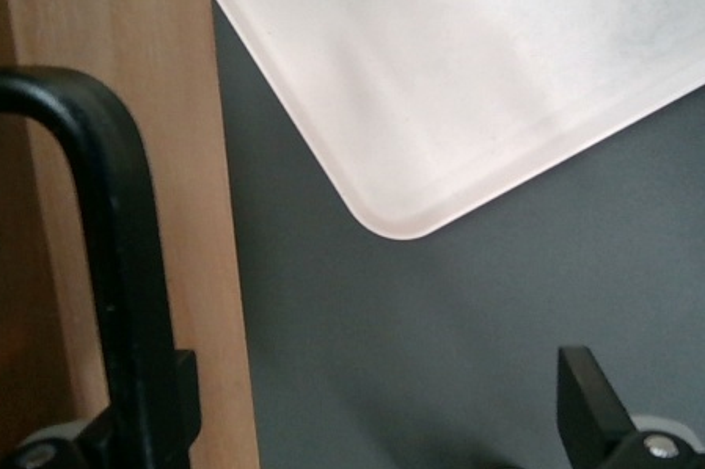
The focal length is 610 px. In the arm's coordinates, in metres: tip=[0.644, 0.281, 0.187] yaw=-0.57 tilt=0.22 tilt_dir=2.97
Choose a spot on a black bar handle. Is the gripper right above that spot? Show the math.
Black bar handle: at (121, 243)
Going straight down, the gripper lands at: (466, 169)
Error right in the picture ≈ -0.025 m
Error up in the picture ≈ 0.050 m (measured parallel to the ground, though from here the point appears below the landing spot)
Picture right, in the arm's axes = (cos(yaw), sin(yaw)) = (cos(-0.57), sin(-0.57)) = (0.842, -0.540)
Picture up, in the arm's axes = (-sin(yaw), cos(yaw)) = (0.540, 0.842)
Move = error right × picture right + error up × picture up = -0.025 × (0.842, -0.540) + 0.050 × (0.540, 0.842) = (0.006, 0.056) m
Goal = tip + move = (0.644, 0.281) + (0.006, 0.056) = (0.650, 0.337) m
Length of the move = √(0.006² + 0.056²) = 0.056 m
Lined up (within 0.02 m)? 0.056 ≥ 0.02, so no
